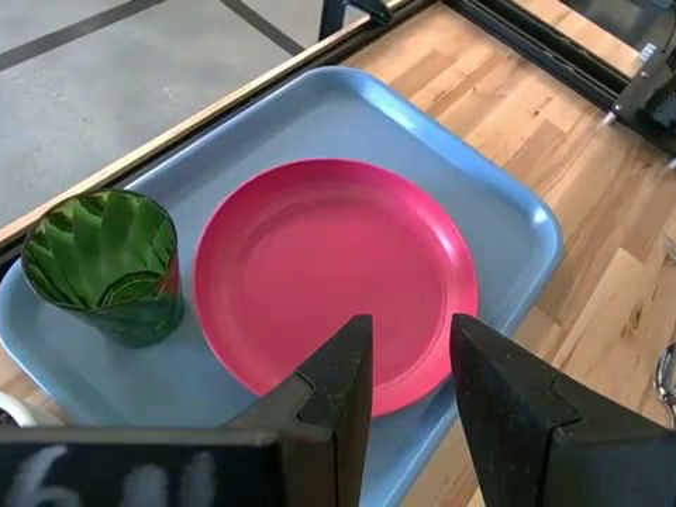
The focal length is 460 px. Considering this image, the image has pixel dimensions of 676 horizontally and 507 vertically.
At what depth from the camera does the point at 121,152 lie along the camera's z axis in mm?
1498

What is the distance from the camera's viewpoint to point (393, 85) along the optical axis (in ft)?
1.919

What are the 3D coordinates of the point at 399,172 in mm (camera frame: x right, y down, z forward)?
(70, -91, 511)

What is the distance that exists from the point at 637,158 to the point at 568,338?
0.315m

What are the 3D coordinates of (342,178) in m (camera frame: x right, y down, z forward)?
(0.006, -0.077, 0.468)

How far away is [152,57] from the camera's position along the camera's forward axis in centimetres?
174.1

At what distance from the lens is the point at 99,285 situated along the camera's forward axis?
368 millimetres

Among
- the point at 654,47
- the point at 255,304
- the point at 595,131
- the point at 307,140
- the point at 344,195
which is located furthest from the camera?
the point at 654,47

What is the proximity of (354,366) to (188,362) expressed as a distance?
339mm

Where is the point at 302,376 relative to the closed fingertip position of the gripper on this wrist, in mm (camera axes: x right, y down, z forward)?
(-25, -1, -35)

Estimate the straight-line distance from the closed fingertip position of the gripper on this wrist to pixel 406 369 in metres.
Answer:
0.295

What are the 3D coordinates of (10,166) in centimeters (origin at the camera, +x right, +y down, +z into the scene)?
(-96.5, -25.6, 142.2)

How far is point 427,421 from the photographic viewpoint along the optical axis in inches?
14.77

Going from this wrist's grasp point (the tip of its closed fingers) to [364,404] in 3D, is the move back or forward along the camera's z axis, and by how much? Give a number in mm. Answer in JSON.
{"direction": "back", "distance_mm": 25}

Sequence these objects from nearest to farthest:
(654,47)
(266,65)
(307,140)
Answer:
(307,140) → (654,47) → (266,65)

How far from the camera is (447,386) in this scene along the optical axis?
0.390 metres

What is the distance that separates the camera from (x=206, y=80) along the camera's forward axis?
67.56 inches

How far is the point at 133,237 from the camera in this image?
1.142ft

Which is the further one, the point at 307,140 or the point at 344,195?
the point at 307,140

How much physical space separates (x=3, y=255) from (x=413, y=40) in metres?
0.543

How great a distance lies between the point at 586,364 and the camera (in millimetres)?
429

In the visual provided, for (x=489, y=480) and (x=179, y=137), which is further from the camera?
(x=179, y=137)

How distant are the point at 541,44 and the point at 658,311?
1.392 feet

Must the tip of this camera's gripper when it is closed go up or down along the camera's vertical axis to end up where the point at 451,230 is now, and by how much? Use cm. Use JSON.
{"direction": "up", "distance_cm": 4.3}

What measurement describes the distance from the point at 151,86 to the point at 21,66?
16.22 inches

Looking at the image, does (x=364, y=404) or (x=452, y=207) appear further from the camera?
(x=452, y=207)

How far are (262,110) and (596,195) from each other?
1.357 feet
